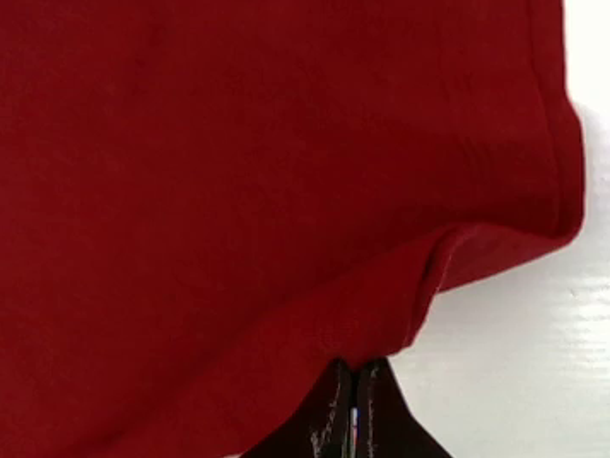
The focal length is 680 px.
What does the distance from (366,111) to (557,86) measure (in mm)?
52

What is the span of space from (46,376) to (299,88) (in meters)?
0.131

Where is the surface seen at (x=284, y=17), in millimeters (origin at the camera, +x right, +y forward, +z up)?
(-5, 188, 56)

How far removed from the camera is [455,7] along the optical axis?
0.179m

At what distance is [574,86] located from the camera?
0.177 metres

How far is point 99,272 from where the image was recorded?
22.2 centimetres

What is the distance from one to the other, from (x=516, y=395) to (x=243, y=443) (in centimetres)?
9.1

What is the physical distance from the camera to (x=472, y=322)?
0.650 feet

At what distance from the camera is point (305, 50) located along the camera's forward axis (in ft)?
0.625

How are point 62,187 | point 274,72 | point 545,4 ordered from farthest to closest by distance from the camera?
point 62,187, point 274,72, point 545,4

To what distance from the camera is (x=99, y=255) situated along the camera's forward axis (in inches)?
8.69

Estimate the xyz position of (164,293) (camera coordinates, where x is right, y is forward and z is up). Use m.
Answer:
(-0.044, 0.218, -0.020)

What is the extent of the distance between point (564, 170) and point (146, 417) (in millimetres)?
157

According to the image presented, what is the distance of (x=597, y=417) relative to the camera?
0.638ft

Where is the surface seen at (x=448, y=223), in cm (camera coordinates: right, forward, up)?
(4.1, 19.0, 0.2)

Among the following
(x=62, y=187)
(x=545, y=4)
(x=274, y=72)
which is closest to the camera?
(x=545, y=4)

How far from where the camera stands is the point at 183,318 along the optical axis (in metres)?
0.219

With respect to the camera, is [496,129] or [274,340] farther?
[274,340]

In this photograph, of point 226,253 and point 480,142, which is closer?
point 480,142

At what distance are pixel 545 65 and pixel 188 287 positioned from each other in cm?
12.4

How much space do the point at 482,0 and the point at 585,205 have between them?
0.062 meters

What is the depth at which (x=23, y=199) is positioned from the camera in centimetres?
22.2
